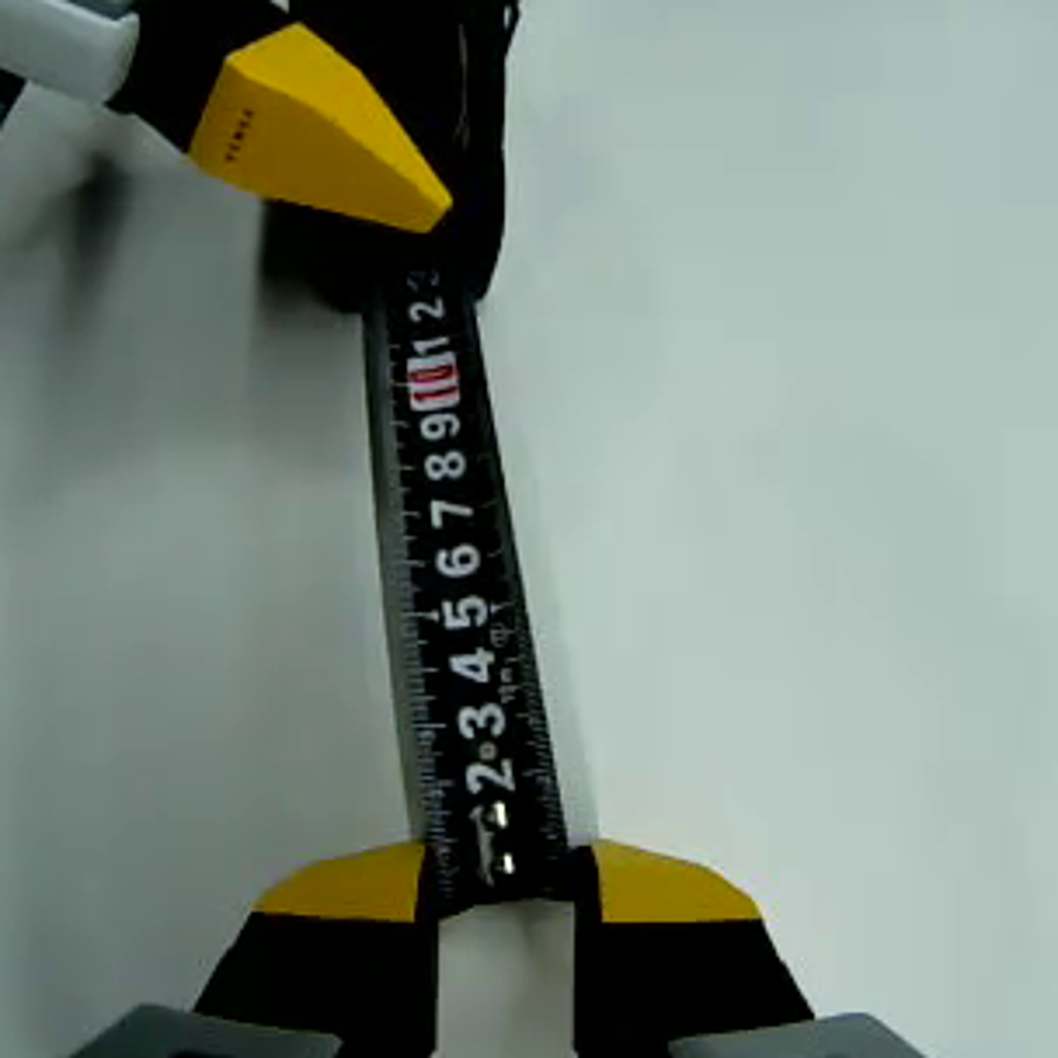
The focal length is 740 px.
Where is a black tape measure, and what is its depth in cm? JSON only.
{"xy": [457, 621], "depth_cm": 11.9}
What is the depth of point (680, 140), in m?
0.189
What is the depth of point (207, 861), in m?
0.122
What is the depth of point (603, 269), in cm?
17.4
